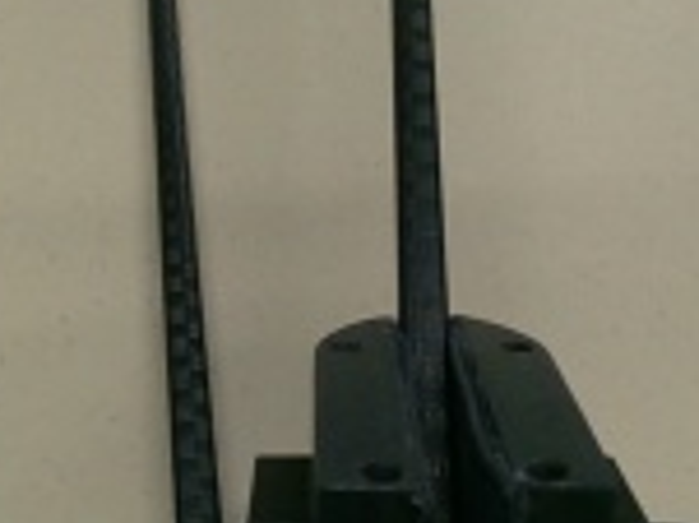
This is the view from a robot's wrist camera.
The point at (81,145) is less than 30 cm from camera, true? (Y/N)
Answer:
Y.
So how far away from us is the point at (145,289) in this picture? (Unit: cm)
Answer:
13.6 cm.
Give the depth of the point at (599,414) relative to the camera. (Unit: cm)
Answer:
13.3 cm.
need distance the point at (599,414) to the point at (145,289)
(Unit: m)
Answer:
0.063 m.
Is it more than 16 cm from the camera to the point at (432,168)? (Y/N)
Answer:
N.
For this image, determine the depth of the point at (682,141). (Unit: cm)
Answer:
17.1 cm.
